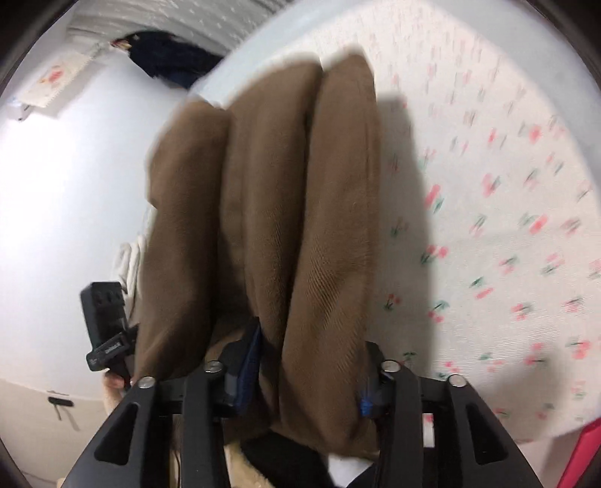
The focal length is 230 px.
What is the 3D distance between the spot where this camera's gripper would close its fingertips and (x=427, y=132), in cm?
15.6

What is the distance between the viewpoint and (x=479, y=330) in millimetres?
96

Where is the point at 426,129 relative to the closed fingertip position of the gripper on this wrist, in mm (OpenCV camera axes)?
(89, -131, 2)

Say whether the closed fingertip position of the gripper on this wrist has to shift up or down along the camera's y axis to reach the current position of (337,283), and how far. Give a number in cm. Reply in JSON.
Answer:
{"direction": "up", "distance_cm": 2.8}

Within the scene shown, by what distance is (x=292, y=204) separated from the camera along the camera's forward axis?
9.5 centimetres

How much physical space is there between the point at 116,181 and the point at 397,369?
1.897 m

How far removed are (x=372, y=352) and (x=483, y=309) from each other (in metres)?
0.075

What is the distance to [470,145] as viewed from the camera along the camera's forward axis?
0.108m

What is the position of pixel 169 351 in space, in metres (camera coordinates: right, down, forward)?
(-0.068, 0.047, 0.097)

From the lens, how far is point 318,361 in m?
0.080

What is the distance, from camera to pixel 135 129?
1.289 metres

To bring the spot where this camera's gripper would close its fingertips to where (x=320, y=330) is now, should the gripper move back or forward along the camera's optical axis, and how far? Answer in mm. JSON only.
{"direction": "back", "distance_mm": 49}

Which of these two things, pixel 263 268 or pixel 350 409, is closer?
pixel 350 409

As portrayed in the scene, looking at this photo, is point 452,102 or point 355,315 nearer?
point 355,315

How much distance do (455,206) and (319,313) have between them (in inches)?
4.19

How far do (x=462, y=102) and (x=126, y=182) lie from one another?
1889 mm

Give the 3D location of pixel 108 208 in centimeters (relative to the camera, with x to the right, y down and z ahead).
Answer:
(-135.5, -35.4, 114.3)

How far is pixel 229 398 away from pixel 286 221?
7.1 centimetres

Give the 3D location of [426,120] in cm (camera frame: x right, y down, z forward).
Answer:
(9.2, -10.4, 13.1)

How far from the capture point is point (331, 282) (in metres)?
0.079

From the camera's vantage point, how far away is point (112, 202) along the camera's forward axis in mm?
1171

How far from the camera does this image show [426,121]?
13.1cm

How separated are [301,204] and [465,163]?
0.112 metres

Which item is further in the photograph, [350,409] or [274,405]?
[274,405]

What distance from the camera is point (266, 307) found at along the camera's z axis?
0.095 m
